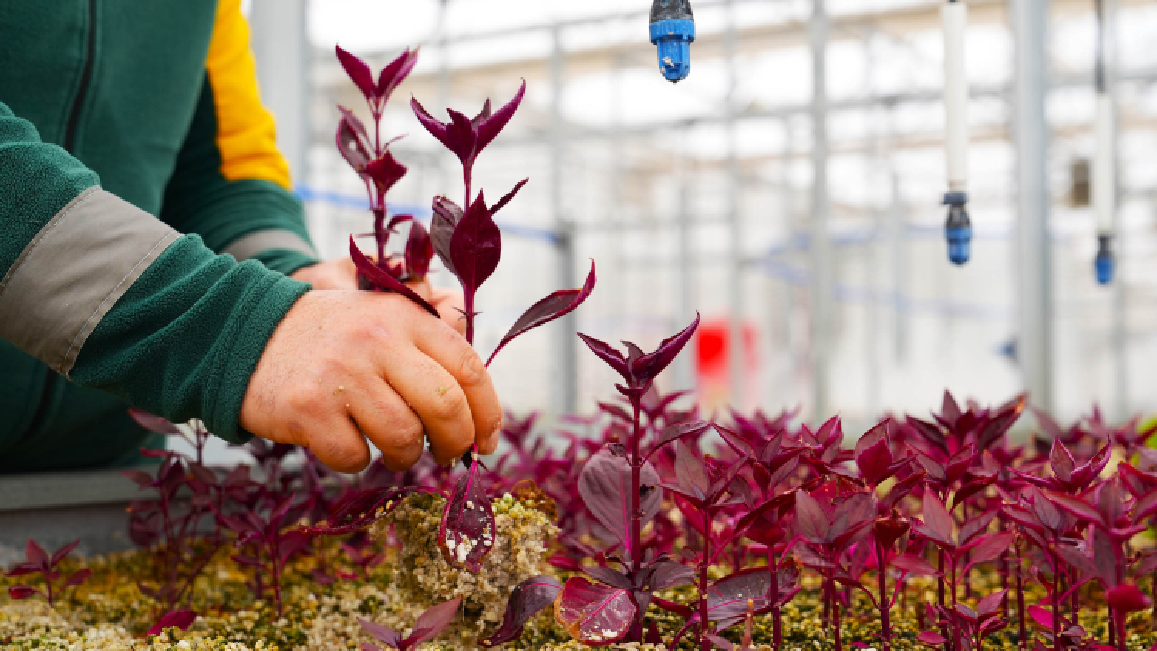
> Checking: how far is the hanging dripper nozzle at pixel (958, 229) from my camera right now? A rough figure will do.
approximately 105 centimeters
> How far is the spot at pixel (176, 289) from me, looking through this camera? A rough figure will do.
approximately 65 centimeters
> What is the depth value of the spot at pixel (131, 90)? A rough figure will do.
approximately 96 centimeters
> What distance is the spot at pixel (142, 324) from the camera at? A rough figure will do.
approximately 65 centimeters
> How far is the spot at pixel (145, 303) from where the picture was taken? A rough figure will do.
approximately 65 centimeters
> distance the hanging dripper nozzle at pixel (958, 229) and the spot at pixel (176, 289)
A rough figure will do.
approximately 68 centimeters
> From the spot at pixel (131, 90), how far is the spot at pixel (145, 303)? A rough figure will do.
approximately 38 centimeters
